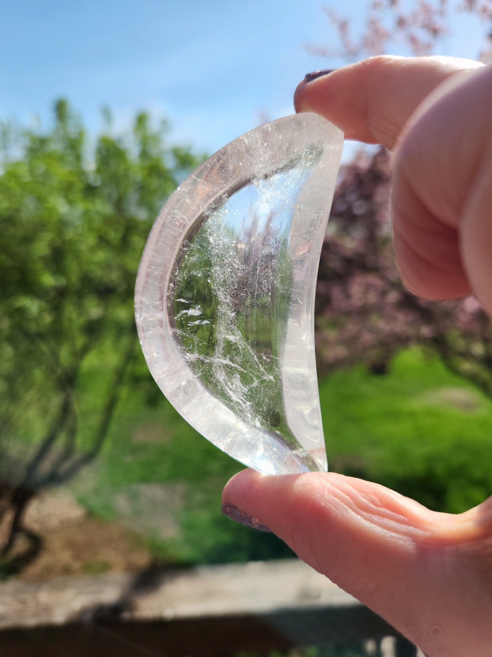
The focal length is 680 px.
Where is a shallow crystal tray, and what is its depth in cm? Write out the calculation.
Position in the image: (245, 292)
Edges: (232, 455), (256, 129)
Size in the image = √((256 − 232)² + (455 − 129)²) = 327 px
Physical size ≈ 7.0 cm
Depth = focal length × physical size / size in the image = 680 × 7.0 / 327 = 14.6 cm
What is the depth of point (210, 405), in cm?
14.7
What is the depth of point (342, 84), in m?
0.15
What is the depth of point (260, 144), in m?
0.14
